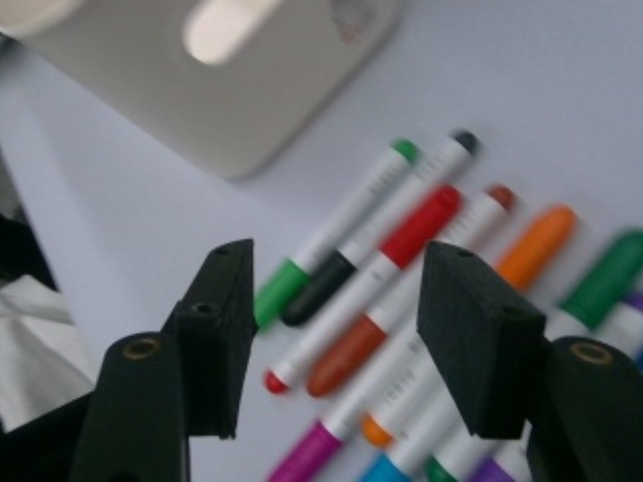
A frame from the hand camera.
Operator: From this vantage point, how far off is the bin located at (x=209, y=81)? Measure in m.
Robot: Roughly 0.201 m from the viewpoint.
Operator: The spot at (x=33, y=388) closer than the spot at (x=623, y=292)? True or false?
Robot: false
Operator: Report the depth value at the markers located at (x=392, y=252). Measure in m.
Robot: Looks like 0.217 m.
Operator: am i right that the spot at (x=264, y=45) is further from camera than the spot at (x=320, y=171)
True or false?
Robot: false
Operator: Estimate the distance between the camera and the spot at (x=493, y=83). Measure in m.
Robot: It's about 0.242 m away.
